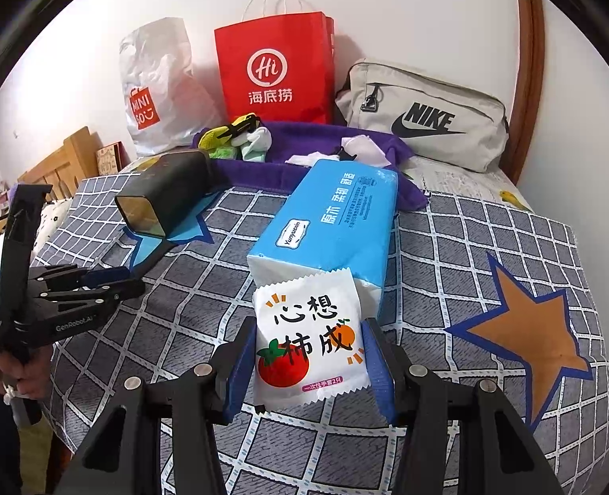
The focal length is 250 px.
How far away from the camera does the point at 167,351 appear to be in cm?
15.7

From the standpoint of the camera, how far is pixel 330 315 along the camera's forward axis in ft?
0.37

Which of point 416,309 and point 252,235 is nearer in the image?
point 416,309

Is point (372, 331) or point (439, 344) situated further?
point (439, 344)

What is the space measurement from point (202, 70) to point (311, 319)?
27.56 inches

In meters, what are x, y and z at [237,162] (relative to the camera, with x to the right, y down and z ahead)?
(-0.089, -0.114, 0.305)

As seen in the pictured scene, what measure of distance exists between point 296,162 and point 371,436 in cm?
34.1

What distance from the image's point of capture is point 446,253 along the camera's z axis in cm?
21.8

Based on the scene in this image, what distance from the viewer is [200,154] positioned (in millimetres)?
290

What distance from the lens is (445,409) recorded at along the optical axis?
0.05 m

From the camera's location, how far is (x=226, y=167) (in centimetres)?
31.2

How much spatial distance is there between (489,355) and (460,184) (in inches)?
11.38

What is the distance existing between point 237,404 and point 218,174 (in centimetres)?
31.1

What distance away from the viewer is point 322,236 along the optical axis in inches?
6.16

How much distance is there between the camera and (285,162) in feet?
1.15

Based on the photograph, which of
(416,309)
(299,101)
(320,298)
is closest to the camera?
(320,298)

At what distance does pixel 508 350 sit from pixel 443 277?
9.2cm

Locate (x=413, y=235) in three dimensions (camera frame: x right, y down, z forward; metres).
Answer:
(0.112, -0.014, 0.236)

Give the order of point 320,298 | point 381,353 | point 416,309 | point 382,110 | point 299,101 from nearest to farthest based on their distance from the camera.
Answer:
point 381,353
point 320,298
point 416,309
point 382,110
point 299,101

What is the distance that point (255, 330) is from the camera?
10.5 centimetres

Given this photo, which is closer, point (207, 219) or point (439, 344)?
point (439, 344)

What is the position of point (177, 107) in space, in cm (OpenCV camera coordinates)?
(-26.7, -29.6, 40.6)

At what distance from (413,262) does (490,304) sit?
86mm
